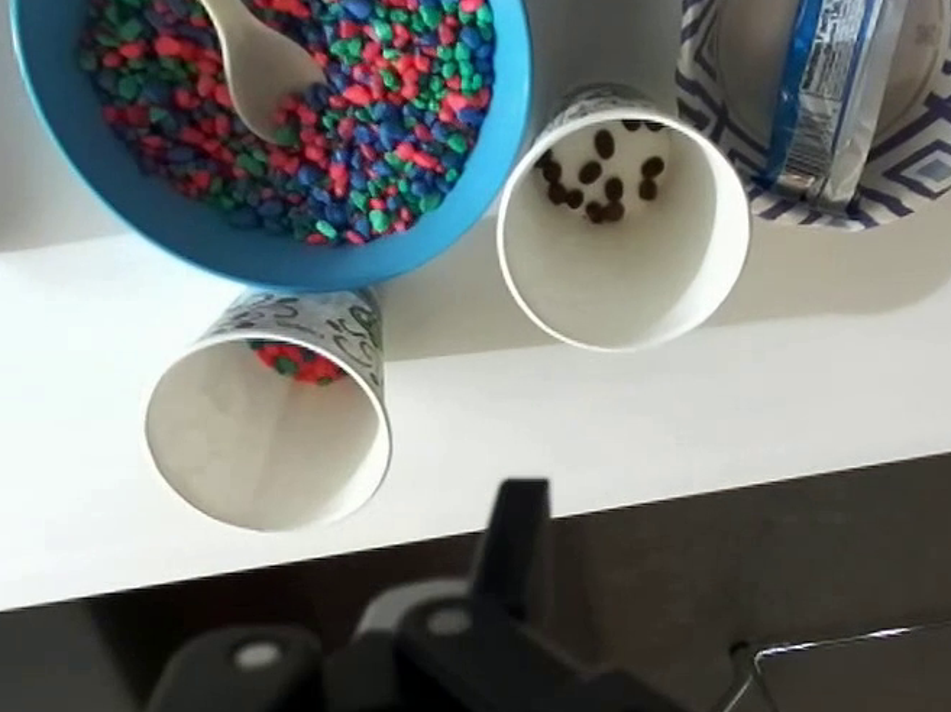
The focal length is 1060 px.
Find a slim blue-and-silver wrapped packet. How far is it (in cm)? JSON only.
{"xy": [840, 55], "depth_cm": 42.8}
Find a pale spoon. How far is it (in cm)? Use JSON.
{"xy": [259, 68], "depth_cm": 40.4}
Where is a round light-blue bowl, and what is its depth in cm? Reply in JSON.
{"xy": [262, 259], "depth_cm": 41.8}
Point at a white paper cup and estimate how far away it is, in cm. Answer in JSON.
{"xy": [246, 446], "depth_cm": 44.3}
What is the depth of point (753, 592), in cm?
160.7
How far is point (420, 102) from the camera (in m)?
0.41
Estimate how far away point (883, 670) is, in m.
1.66
